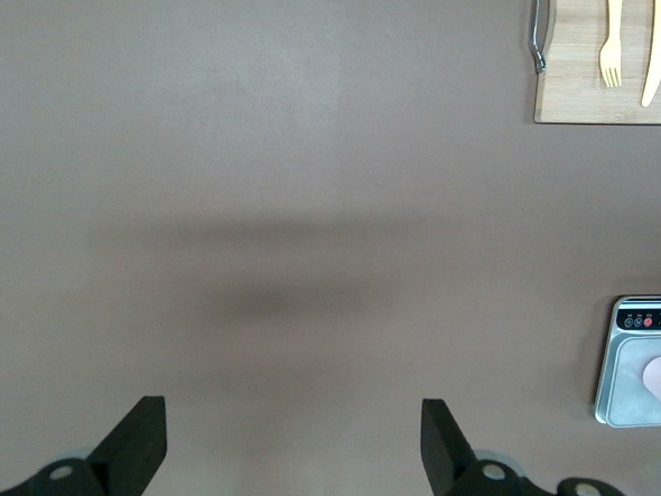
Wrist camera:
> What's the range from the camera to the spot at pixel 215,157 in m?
0.530 metres
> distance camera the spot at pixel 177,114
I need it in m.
0.514 metres
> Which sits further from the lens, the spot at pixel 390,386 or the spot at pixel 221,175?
the spot at pixel 390,386
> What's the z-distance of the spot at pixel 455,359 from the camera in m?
0.628 metres
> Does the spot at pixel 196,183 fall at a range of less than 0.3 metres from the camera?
no
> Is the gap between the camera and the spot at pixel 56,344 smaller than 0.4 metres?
no
